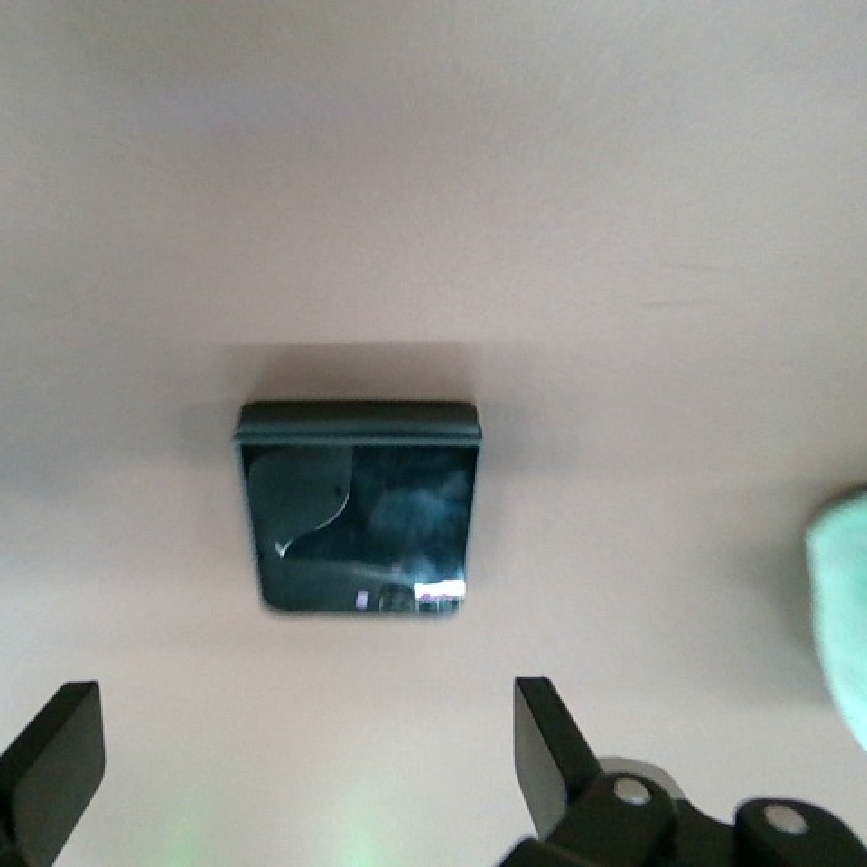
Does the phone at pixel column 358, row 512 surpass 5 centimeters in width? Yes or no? yes
